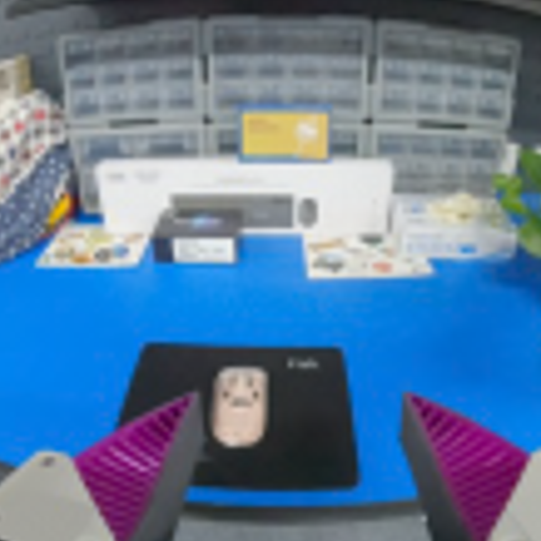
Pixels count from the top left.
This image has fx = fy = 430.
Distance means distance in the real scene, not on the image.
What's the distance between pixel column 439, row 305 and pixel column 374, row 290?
The distance is about 103 millimeters.
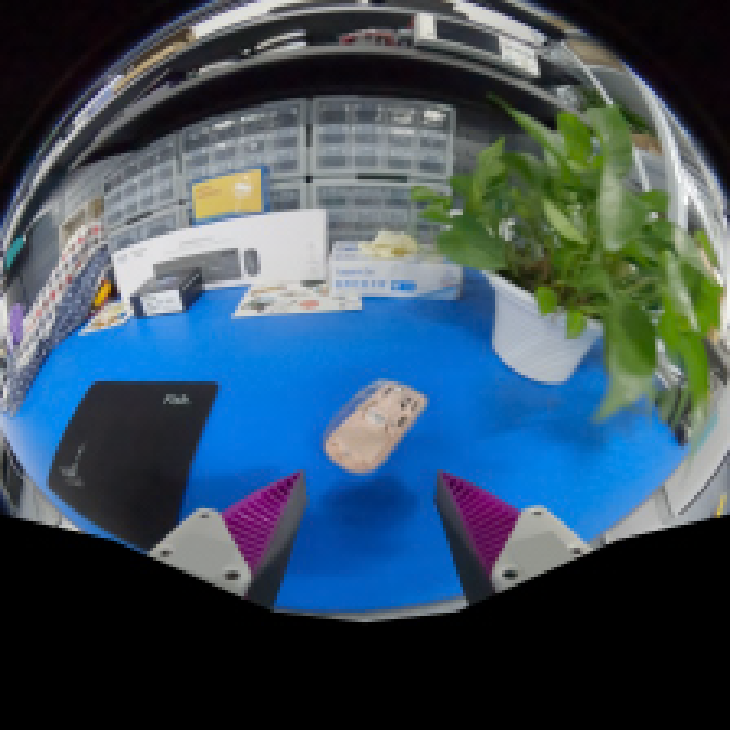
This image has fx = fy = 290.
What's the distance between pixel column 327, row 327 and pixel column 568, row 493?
The distance is about 361 millimeters.
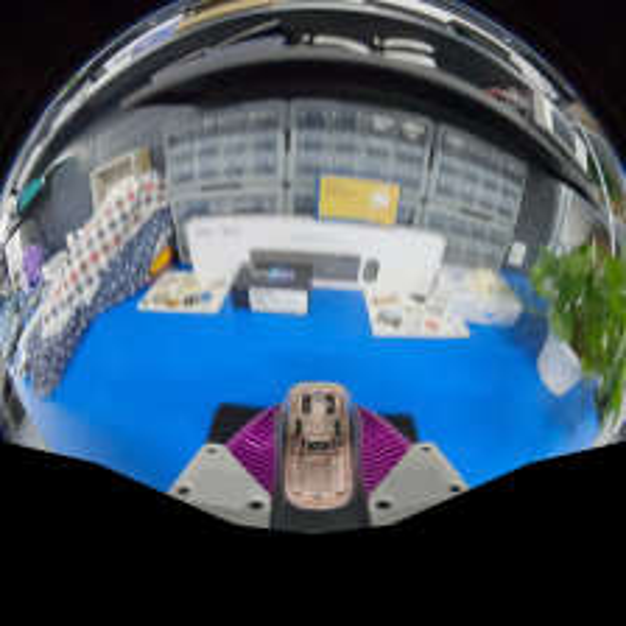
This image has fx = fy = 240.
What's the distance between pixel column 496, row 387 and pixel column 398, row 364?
The distance is about 193 millimeters.
